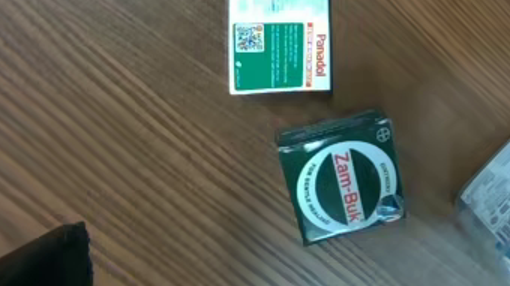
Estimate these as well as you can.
Input: Camera distance of the small dark green Zam-Buk box at column 338, row 156?
A. 50 centimeters
B. 13 centimeters
C. 26 centimeters
Output: C
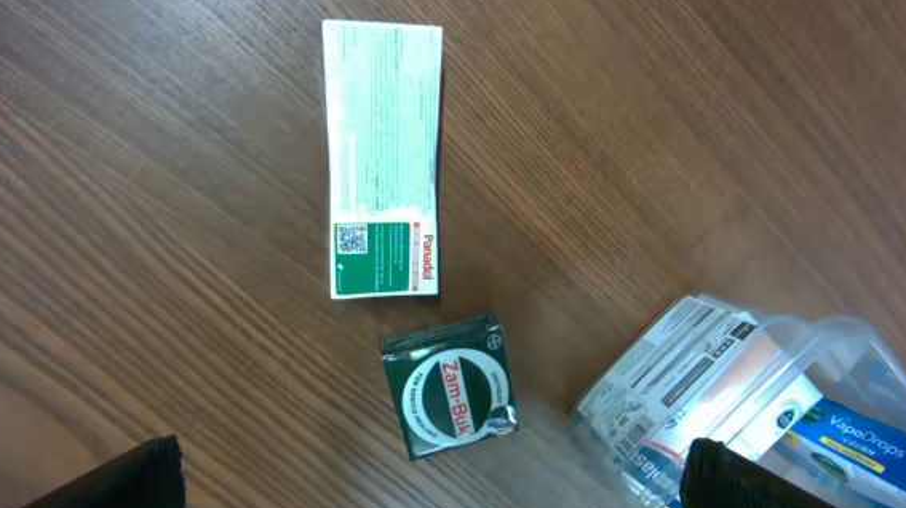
Input: Camera distance of the green-and-white box at column 382, row 56?
A. 43 centimeters
B. 22 centimeters
C. 6 centimeters
D. 11 centimeters
Output: B
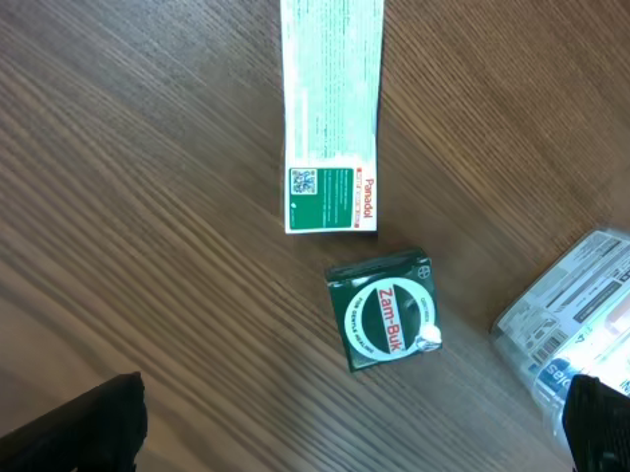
Input: Camera distance of the green-and-white box at column 331, row 27?
A. 21 centimeters
B. 13 centimeters
Output: A
